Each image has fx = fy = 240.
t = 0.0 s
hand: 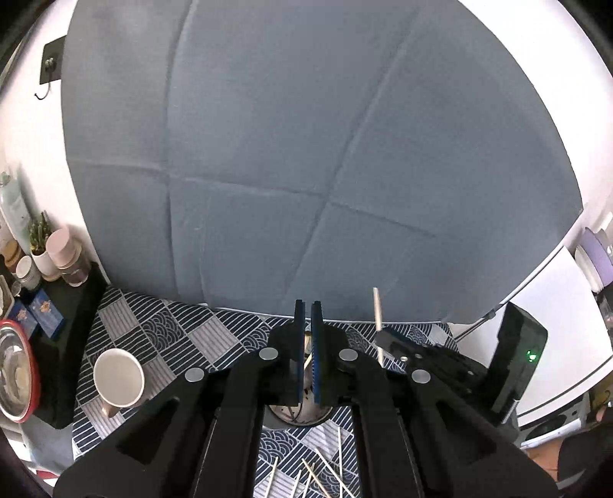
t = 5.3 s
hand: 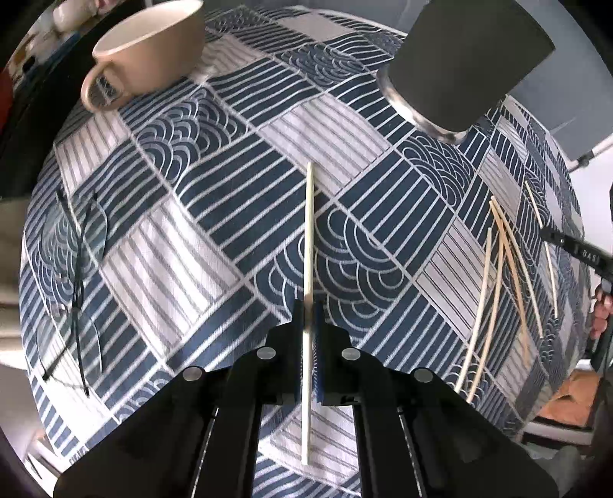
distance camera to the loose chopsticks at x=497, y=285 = 158 mm
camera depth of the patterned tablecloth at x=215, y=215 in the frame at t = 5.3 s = 131 mm
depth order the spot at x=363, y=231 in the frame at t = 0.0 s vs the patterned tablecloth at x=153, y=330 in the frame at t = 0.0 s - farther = the patterned tablecloth at x=153, y=330 in the frame at t = 0.0 s
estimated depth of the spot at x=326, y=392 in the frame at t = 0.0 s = 69 mm
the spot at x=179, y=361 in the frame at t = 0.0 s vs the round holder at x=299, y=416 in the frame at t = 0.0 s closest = the round holder at x=299, y=416 in the frame at t = 0.0 s
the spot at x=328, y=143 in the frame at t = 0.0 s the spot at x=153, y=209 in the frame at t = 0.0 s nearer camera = the spot at x=328, y=143 in the frame at t = 0.0 s
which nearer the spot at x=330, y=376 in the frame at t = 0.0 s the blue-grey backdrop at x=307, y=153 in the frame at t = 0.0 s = the spot at x=330, y=376 in the frame at t = 0.0 s
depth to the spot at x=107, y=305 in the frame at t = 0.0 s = 355 mm
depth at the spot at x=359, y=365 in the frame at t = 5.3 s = 72 mm
